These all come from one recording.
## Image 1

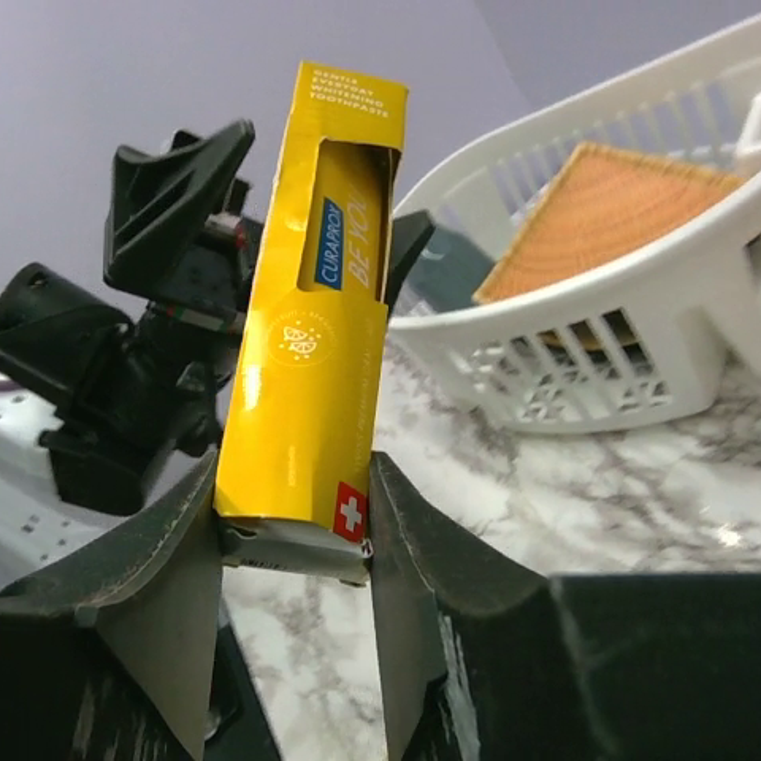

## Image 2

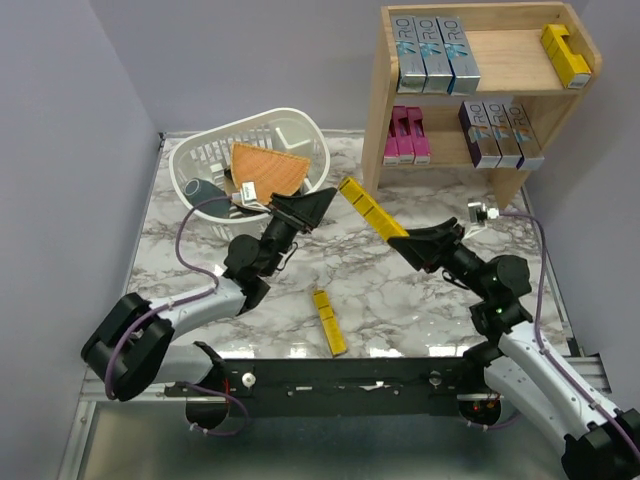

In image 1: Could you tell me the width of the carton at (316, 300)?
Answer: Approximately 1.4 inches.
